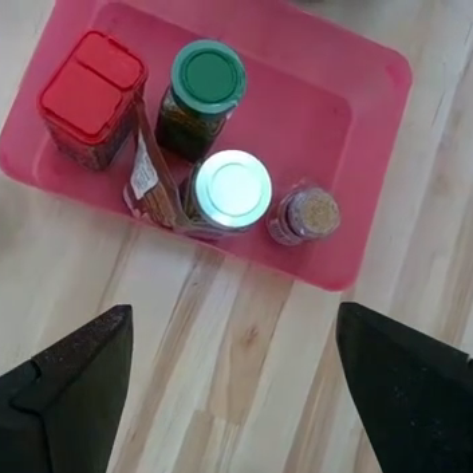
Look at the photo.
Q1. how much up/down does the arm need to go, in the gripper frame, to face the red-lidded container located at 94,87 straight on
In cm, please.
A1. Estimate: 5.6cm up.

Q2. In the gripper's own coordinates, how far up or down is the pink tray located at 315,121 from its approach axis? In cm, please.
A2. Move the gripper 2.8cm up.

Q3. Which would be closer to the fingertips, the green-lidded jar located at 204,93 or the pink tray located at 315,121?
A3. The green-lidded jar is the nearer one.

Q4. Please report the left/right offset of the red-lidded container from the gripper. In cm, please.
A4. Something like 7.3cm left.

